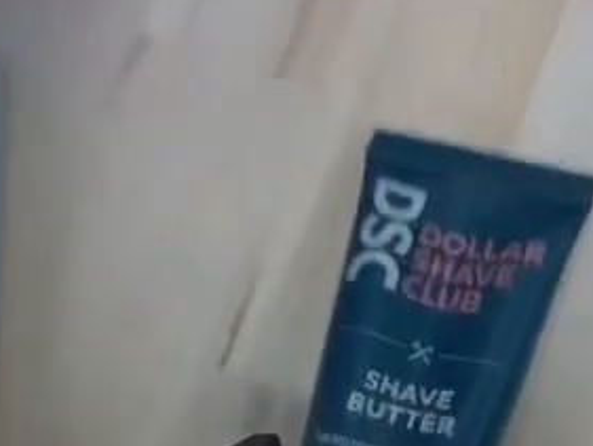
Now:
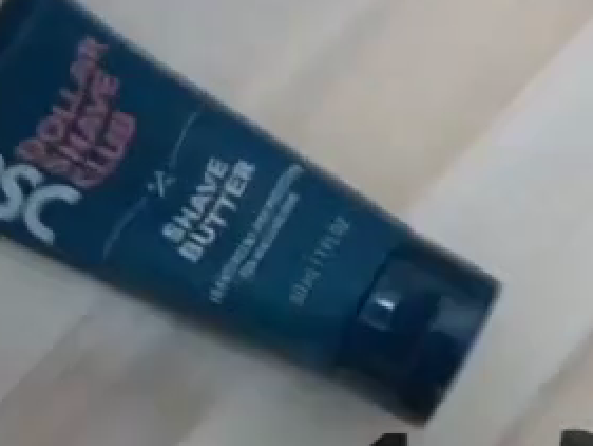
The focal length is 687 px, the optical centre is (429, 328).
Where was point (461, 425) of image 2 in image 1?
out of view
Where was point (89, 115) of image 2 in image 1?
moved
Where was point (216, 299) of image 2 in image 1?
moved
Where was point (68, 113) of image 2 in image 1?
moved
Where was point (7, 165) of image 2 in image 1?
moved
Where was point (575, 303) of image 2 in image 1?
out of view
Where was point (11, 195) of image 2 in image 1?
moved
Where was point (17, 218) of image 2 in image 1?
moved
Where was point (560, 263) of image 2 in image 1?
out of view
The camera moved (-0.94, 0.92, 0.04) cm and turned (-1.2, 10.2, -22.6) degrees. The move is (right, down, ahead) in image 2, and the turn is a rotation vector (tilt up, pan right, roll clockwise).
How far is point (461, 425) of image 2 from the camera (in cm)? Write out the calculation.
In image 1: out of view, so can't triangulate
Estimated depth ≈ 13.3 cm
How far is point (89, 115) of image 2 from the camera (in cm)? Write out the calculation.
In image 1: it moved, so can't triangulate
Estimated depth ≈ 11.2 cm
